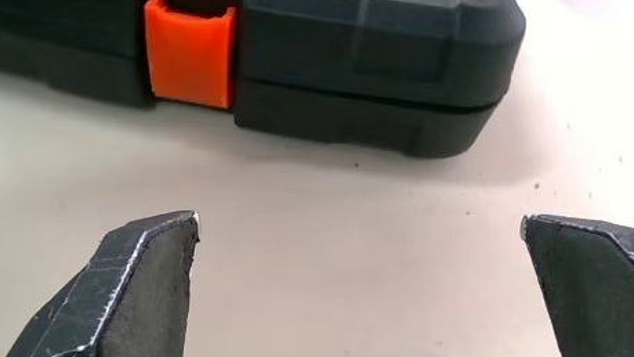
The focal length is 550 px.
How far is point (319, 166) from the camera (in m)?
0.20
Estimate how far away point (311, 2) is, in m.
0.17
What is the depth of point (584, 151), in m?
0.24
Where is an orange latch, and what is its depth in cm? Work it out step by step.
Pixel: (187, 44)
Edge pixels: (146, 49), (230, 53)
Size in pixels = √((230 − 146)² + (53 − 49)²) = 84 px
True size ≈ 2.9 cm
Depth = focal length × true size / size in pixels = 550 × 2.9 / 84 = 19.0 cm
